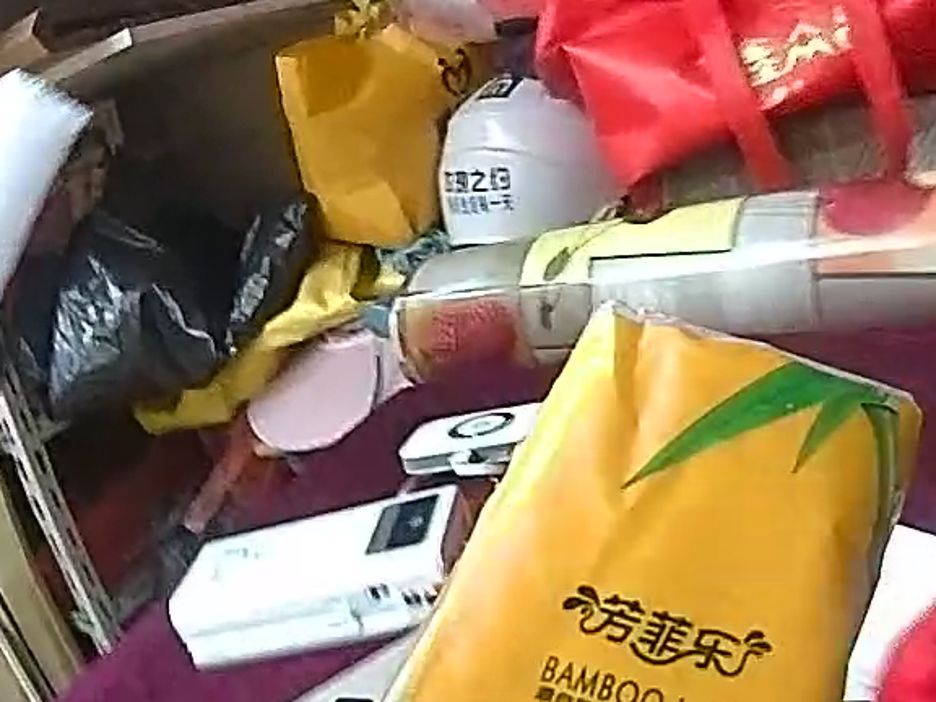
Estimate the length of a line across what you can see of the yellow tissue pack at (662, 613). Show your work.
True span: about 4.7 cm
Edges: (458, 557), (849, 665)
Span in the image = sqrt((849 - 458)^2 + (665 - 557)^2) = 406 px
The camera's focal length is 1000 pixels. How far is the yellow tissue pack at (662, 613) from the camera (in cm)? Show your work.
Depth = focal length * true span / span in the image = 1000 * 4.7 / 406 = 11.6 cm
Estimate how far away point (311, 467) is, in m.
0.663
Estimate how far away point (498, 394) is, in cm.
68.8
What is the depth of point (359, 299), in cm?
97.6
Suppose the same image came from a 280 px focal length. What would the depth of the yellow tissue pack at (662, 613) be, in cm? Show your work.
Depth = focal length * true span / span in the image = 280 * 4.7 / 406 = 3.2 cm
